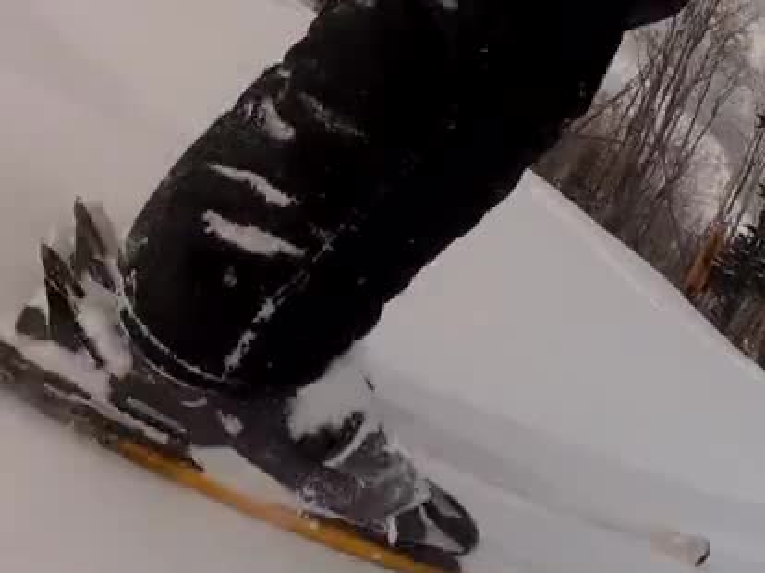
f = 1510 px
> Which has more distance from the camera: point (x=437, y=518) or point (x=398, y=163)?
That's point (x=437, y=518).
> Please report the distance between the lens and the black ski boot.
38.6in.
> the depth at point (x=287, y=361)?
It's 36.8in away.
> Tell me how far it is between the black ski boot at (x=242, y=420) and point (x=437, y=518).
Straight line: 6.7in.
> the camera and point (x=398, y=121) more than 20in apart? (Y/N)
Y
